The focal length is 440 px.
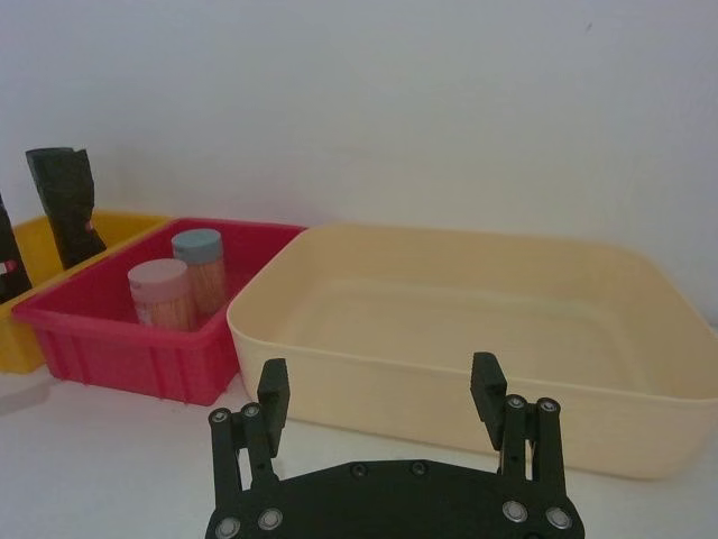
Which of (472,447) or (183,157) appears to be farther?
(183,157)

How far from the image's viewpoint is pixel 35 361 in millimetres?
383

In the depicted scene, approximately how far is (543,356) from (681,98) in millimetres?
262

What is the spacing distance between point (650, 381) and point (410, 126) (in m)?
0.33

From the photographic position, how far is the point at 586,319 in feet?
1.53

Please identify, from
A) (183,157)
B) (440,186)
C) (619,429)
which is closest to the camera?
(619,429)

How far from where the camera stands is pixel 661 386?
348mm

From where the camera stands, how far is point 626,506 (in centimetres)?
27.7

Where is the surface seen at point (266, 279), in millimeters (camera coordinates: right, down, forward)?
(-85, 8, 395)

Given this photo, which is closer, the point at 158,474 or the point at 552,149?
the point at 158,474

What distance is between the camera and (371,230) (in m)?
0.52

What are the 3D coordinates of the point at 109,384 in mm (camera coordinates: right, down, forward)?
(-211, 96, 367)

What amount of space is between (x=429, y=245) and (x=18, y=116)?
57.4 cm

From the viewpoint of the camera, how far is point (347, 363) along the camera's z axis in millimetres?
286

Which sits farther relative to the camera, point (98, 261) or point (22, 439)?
point (98, 261)

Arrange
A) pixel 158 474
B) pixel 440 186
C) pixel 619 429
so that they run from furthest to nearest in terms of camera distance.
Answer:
pixel 440 186, pixel 158 474, pixel 619 429

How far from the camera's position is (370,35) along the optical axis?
0.44 metres

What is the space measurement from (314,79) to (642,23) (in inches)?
12.03

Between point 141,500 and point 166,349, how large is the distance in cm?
10.1

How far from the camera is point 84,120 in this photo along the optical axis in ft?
1.87

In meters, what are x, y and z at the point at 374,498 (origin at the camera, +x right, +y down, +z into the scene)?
(0.003, 0.054, 0.104)

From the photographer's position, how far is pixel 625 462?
11.13 inches

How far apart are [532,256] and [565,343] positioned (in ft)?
0.33
